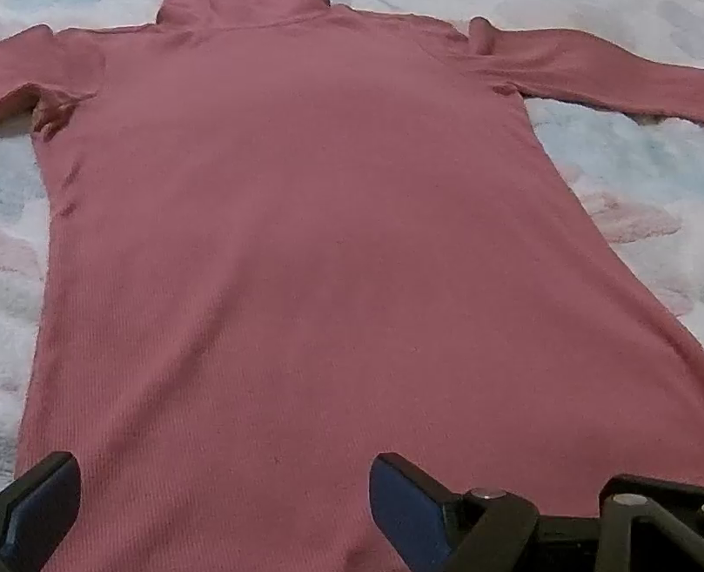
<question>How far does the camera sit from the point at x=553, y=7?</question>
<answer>0.672 m</answer>
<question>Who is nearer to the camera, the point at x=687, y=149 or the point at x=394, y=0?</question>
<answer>The point at x=687, y=149</answer>
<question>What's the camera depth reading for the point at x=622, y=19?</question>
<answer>0.705 m</answer>
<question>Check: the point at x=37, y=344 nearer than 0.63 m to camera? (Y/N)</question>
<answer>Y</answer>
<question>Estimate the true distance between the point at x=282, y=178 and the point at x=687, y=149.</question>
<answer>0.362 m</answer>
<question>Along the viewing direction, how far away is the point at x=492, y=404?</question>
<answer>0.297 m</answer>
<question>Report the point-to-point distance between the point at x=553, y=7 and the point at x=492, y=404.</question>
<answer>0.552 m</answer>
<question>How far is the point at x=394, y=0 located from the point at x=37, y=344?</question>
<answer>0.531 m</answer>
